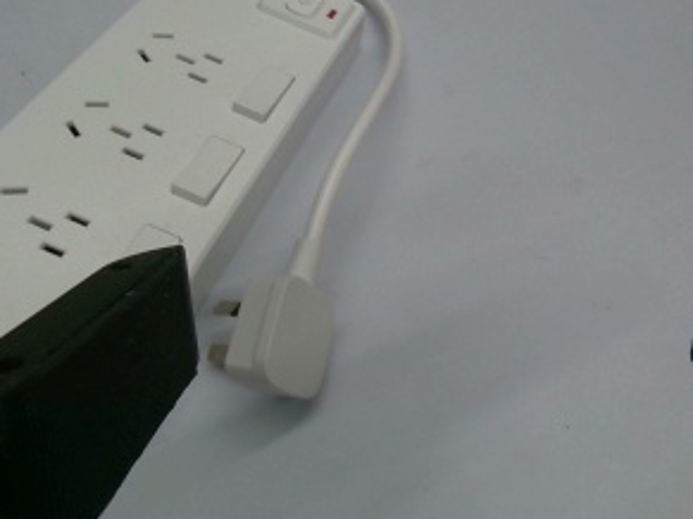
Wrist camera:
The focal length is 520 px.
- Depth estimate for the spot at pixel (453, 201), please.
1: 233 millimetres
2: 118 millimetres
- 1
- Report the depth value at the strip near (105, 153).
1: 197 millimetres
2: 305 millimetres
3: 127 millimetres
- 1
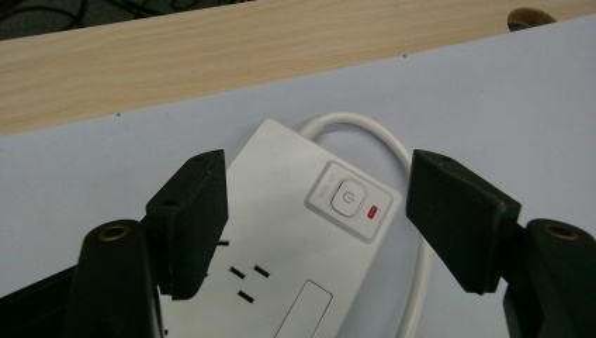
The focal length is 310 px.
- Depth estimate for the round power button near (347, 195), please.
1: 329 millimetres
2: 154 millimetres
- 2
- Report the depth value at the small red light near (373, 211).
1: 152 millimetres
2: 36 millimetres
3: 74 millimetres
4: 315 millimetres
- 1
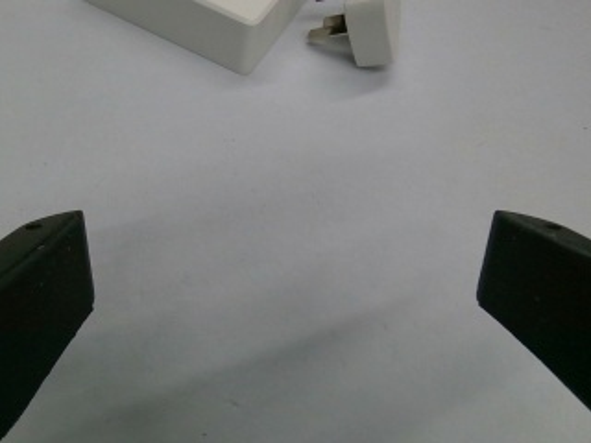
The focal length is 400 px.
- Depth estimate for the plug near (361, 32), please.
1: 165 millimetres
2: 287 millimetres
3: 55 millimetres
4: 95 millimetres
- 1
- Report the depth value at the spot at pixel (322, 373).
1: 116 millimetres
2: 61 millimetres
- 1
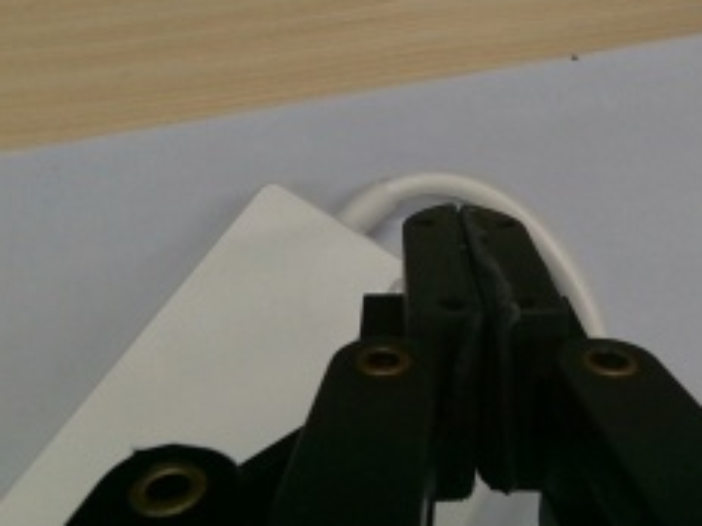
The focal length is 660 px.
- Depth estimate for the flat white power strip near (207, 379), please.
1: 284 millimetres
2: 151 millimetres
- 2
- Report the depth value at the spot at pixel (494, 10).
1: 131 millimetres
2: 261 millimetres
3: 66 millimetres
4: 520 millimetres
- 2
